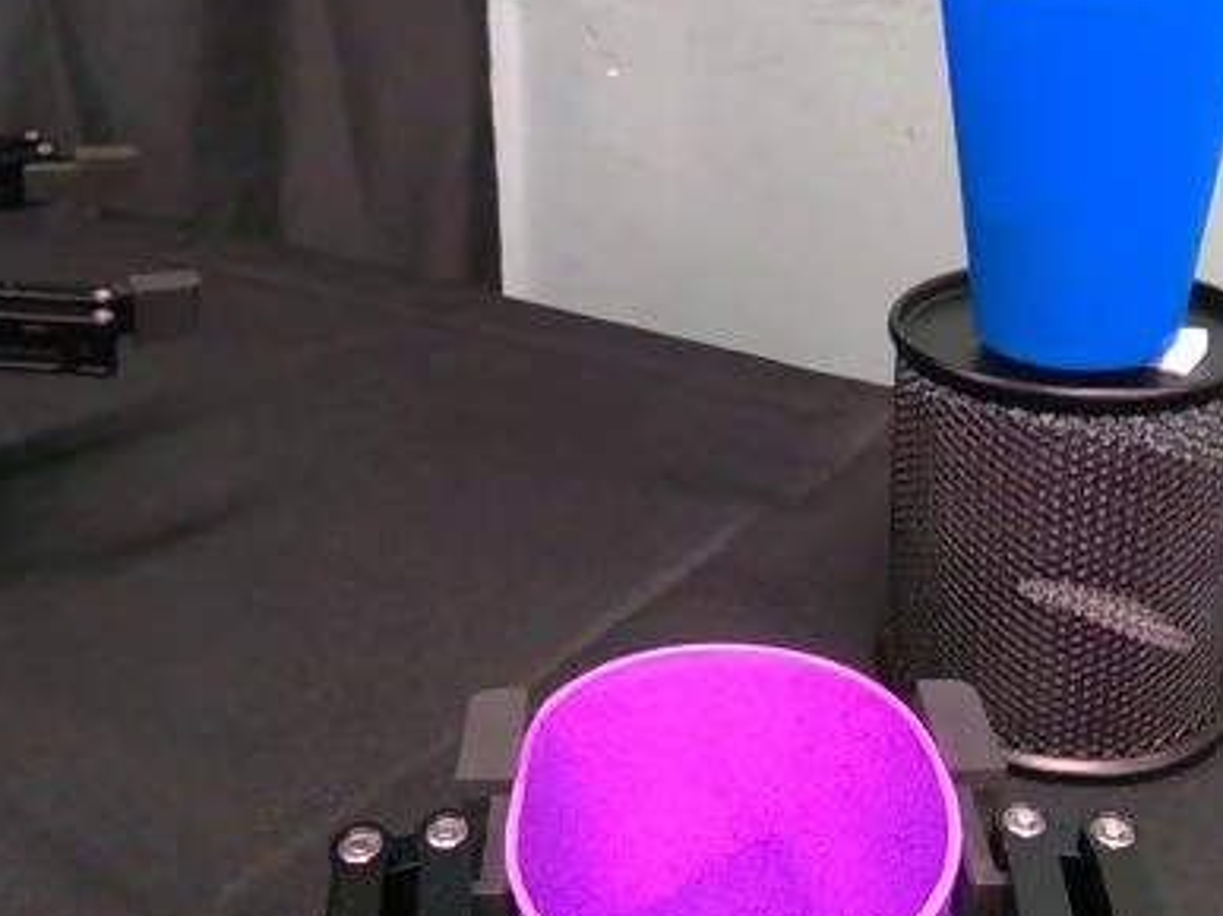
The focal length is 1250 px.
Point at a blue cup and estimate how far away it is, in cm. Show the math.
Position in the image: (1091, 52)
Opposite edges: (959, 157), (1218, 157)
Size in the image = 1218 - 959 = 259 px
Physical size ~ 5.0 cm
Distance from the camera = focal length * physical size / size in the image = 1250 * 5.0 / 259 = 24.1 cm
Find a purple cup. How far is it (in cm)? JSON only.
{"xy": [734, 810], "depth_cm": 16.9}
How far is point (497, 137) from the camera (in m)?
1.032
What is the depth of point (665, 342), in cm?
57.7
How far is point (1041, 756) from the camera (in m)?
0.284
